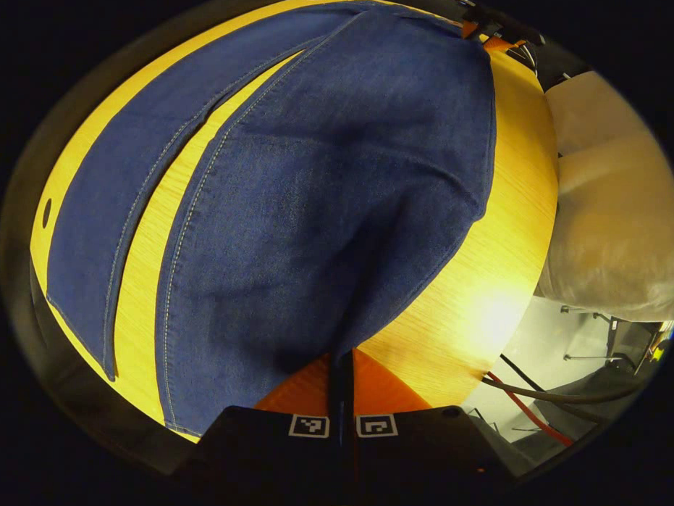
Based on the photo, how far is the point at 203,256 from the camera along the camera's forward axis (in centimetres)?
13.4

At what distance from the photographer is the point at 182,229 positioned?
136 millimetres

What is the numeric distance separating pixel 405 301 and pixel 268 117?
0.559 feet

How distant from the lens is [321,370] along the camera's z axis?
0.11 metres

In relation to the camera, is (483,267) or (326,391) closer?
(326,391)

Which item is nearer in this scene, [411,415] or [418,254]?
[411,415]

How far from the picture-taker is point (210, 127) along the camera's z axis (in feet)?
0.46

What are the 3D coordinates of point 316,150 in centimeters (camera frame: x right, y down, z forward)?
(-1.4, -7.6, 13.7)

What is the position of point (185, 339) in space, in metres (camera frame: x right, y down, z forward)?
(-0.114, 0.072, 0.135)

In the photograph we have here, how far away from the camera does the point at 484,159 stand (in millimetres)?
134

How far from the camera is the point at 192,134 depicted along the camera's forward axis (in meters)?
0.14

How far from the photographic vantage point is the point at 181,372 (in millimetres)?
134

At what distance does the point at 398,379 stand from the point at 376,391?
0.053 feet

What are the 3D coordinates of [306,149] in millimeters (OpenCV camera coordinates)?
(-20, -77, 137)

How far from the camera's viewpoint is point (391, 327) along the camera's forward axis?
0.14 m

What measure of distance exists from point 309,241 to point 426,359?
0.12 m

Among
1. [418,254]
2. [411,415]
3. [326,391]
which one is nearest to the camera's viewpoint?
[411,415]

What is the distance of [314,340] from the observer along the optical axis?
133 millimetres

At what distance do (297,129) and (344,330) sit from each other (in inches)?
6.00

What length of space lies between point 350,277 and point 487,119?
191mm

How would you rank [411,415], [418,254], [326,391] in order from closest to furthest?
[411,415] < [326,391] < [418,254]

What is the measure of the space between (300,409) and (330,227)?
108 mm

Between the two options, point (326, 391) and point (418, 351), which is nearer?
point (326, 391)
